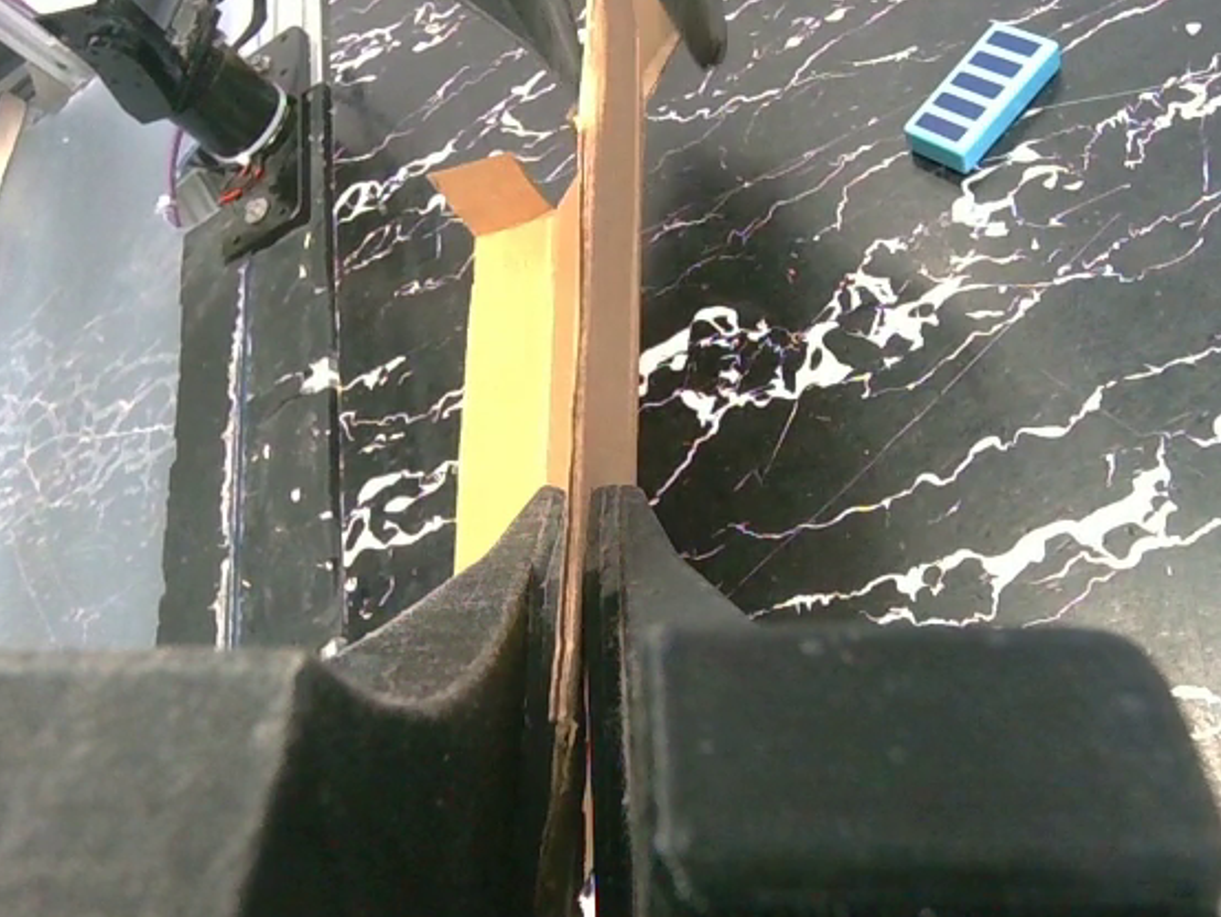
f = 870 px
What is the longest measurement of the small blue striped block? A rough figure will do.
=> 6 cm.
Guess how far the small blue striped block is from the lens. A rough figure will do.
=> 33 cm.
